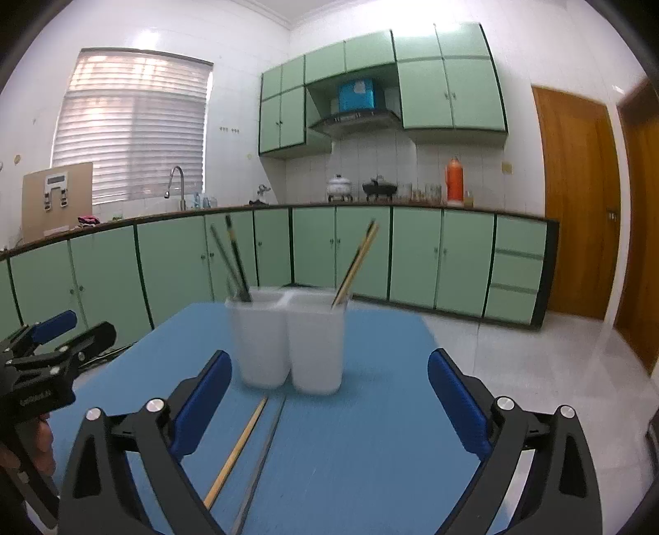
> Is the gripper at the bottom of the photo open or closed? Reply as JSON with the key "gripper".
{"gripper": "open"}
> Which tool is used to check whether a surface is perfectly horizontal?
A spirit level
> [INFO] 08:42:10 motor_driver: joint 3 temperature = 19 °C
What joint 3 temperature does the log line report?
19 °C
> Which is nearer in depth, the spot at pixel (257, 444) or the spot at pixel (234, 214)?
The spot at pixel (257, 444)
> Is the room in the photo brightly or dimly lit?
The room is brightly lit.
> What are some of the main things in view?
Cabinets, blue table, white cups, chopsticks, window, doors
